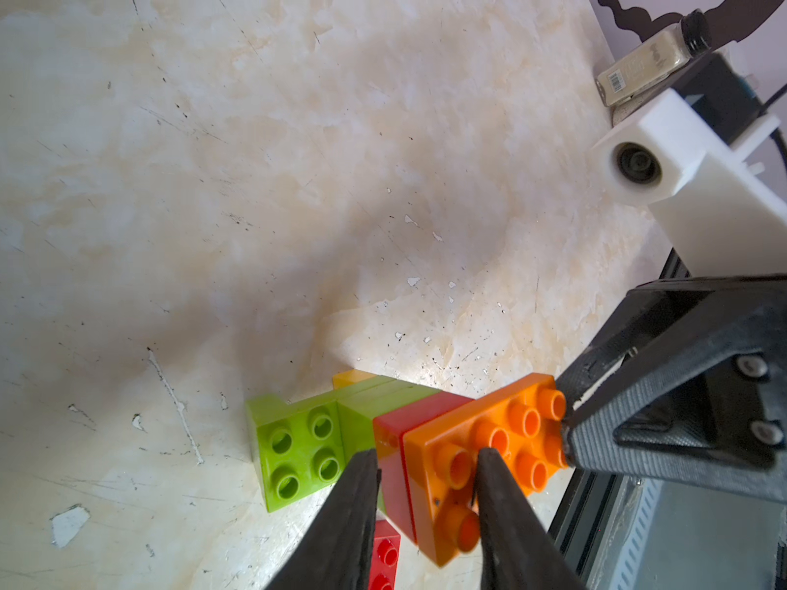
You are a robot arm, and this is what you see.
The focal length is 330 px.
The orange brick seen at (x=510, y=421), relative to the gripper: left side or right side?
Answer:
Right
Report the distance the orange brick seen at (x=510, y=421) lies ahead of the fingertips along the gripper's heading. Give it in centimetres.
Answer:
Approx. 1.4 cm
